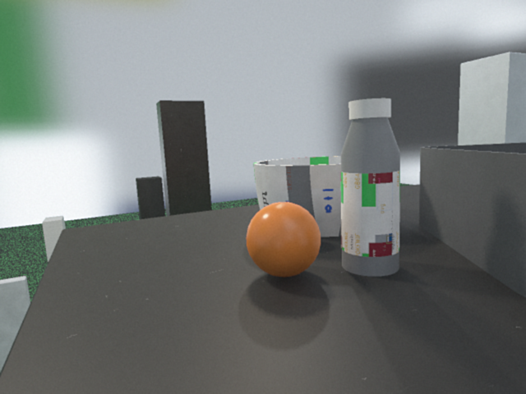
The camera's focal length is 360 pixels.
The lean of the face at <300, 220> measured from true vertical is 40 degrees.
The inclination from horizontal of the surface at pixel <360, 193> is 90 degrees.
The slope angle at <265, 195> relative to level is 83 degrees.
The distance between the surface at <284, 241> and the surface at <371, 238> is 2.6in.
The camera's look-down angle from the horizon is 9 degrees.
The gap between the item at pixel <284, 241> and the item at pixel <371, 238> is 0.8in.
